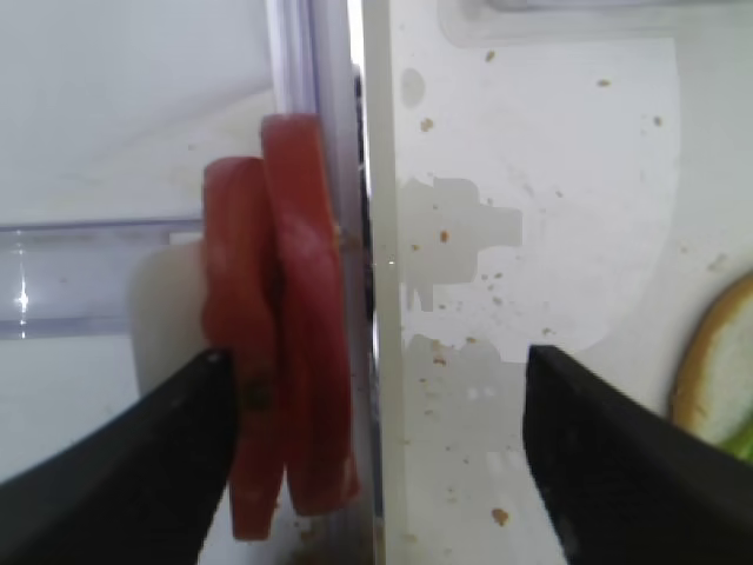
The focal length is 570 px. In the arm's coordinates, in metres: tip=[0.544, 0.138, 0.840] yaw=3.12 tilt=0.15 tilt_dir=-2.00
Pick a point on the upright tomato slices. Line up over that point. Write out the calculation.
Upright tomato slices: pixel (284, 319)
Spot straight below the gripper: (367, 303)
Error right in the image ≈ -0.020 m
Error up in the image ≈ 0.016 m, ignoring height (the point only appears below the landing spot because of the viewpoint)
Image right, in the arm's axes = (cos(yaw), sin(yaw)) = (cos(3.12), sin(3.12)) = (-1.000, 0.022)
Image up, in the arm's axes = (-sin(yaw), cos(yaw)) = (-0.022, -1.000)
Move = error right · image right + error up · image up = -0.020 · (-1.000, 0.022) + 0.016 · (-0.022, -1.000) = (0.020, -0.016) m
New position = tip + move = (0.544, 0.138) + (0.020, -0.016) = (0.564, 0.122) m
Length of the move = √(0.020² + (-0.016)²) = 0.026 m
Lined up before the move (within 0.02 m)? 0.026 ≥ 0.02, so no
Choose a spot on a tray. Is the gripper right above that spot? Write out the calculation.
Tray: pixel (530, 236)
Spot straight below the gripper: (367, 303)
Error right in the image ≈ 0.049 m
Error up in the image ≈ 0.021 m
Image right, in the arm's axes = (cos(yaw), sin(yaw)) = (cos(3.12), sin(3.12)) = (-1.000, 0.022)
Image up, in the arm's axes = (-sin(yaw), cos(yaw)) = (-0.022, -1.000)
Move = error right · image right + error up · image up = 0.049 · (-1.000, 0.022) + 0.021 · (-0.022, -1.000) = (-0.049, -0.020) m
New position = tip + move = (0.544, 0.138) + (-0.049, -0.020) = (0.495, 0.118) m
Length of the move = √((-0.049)² + (-0.020)²) = 0.053 m
Lined up (within 0.02 m)? 0.053 ≥ 0.02, so no
